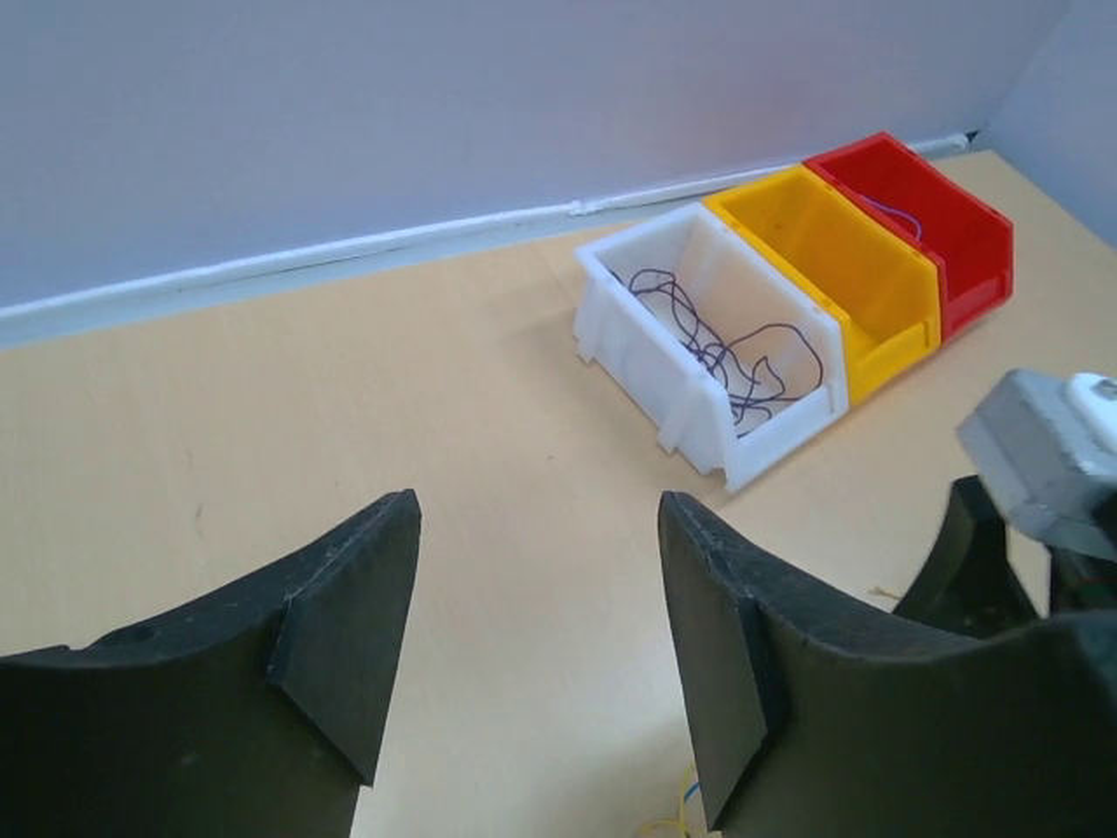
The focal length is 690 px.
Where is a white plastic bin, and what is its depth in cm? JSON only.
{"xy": [630, 332], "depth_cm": 43.8}
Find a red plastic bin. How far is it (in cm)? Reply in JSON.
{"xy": [878, 173], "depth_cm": 60.6}
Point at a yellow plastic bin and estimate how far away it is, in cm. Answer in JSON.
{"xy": [875, 283], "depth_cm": 53.6}
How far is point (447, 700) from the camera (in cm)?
35.2
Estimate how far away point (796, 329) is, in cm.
45.9
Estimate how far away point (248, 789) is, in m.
0.071
